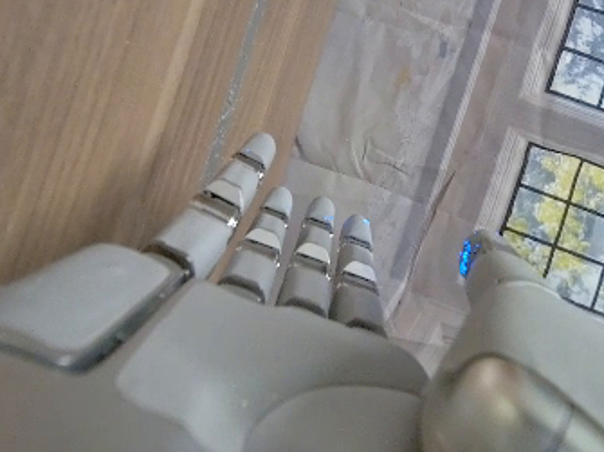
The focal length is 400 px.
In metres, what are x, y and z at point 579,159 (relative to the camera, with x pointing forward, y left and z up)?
(0.472, -0.346, 0.077)

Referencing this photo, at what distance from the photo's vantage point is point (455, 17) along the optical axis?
1.628ft

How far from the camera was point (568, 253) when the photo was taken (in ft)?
1.557

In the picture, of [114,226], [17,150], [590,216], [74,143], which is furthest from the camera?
[590,216]

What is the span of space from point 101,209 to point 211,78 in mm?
102

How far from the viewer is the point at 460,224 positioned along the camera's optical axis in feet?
1.605

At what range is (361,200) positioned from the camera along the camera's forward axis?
1.667ft

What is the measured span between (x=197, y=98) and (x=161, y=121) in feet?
0.122

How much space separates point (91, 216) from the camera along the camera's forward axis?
171mm

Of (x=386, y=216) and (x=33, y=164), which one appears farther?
(x=386, y=216)

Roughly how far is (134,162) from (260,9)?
0.504 ft

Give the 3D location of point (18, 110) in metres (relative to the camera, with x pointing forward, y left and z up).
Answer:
(0.123, 0.083, 0.032)

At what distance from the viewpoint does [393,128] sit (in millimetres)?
505

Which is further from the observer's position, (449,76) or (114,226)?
(449,76)

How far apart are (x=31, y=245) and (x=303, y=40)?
34.5cm

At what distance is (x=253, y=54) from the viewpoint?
0.955 ft

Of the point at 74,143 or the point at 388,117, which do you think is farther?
the point at 388,117

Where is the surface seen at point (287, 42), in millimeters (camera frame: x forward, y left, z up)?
(362, 12, 155)

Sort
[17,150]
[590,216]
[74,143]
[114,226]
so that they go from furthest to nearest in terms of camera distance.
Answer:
[590,216]
[114,226]
[74,143]
[17,150]

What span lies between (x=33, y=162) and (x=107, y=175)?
0.128 feet

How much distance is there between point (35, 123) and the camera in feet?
0.426

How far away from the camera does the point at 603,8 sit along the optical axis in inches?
18.51

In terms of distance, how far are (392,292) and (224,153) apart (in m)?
0.293
